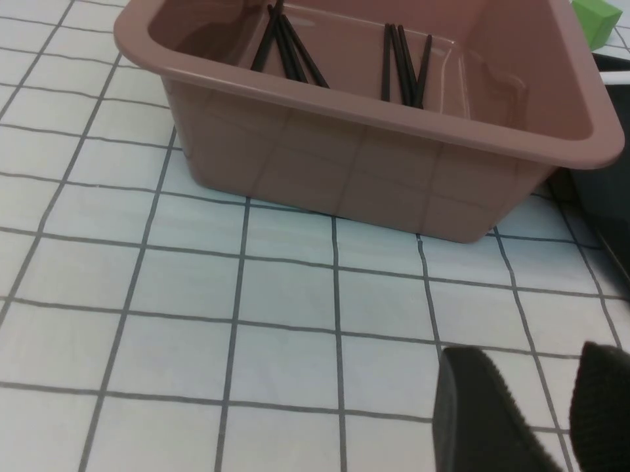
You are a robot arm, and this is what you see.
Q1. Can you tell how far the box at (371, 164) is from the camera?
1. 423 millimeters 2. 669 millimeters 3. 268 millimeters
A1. 3

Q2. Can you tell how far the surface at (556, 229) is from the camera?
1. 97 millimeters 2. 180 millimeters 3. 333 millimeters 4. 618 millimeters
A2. 3

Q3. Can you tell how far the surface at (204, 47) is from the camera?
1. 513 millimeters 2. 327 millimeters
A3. 2

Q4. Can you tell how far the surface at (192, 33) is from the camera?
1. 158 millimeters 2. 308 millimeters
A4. 2

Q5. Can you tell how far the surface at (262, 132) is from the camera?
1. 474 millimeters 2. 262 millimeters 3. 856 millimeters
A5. 2

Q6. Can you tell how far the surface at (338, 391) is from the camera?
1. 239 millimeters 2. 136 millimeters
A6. 1

